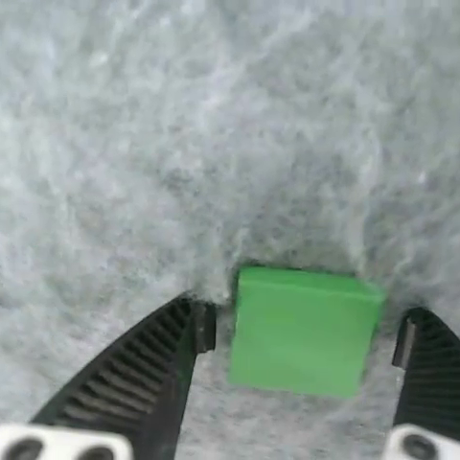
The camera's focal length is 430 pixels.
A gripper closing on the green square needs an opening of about 3 centimeters.
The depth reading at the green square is 11 centimeters.
